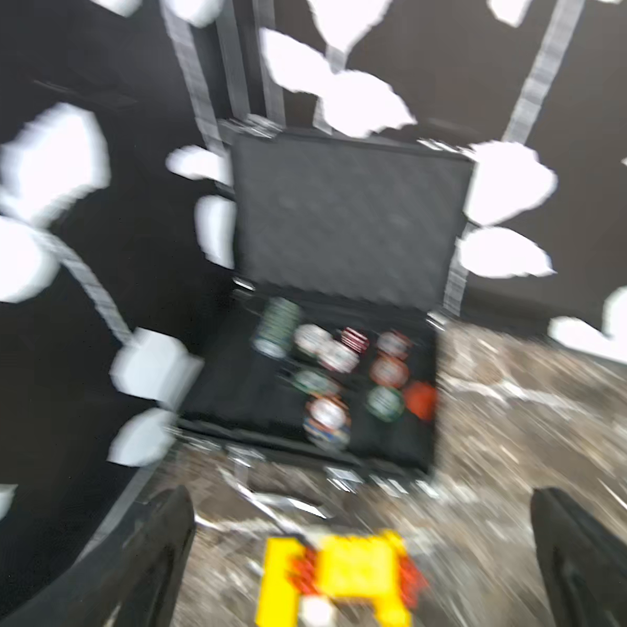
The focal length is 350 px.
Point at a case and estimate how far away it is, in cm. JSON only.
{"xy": [349, 210], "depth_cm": 43.5}
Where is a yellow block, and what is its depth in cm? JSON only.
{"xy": [279, 595], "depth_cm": 30.0}
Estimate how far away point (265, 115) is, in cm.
44.9
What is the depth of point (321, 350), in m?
0.470
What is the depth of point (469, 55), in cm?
35.2
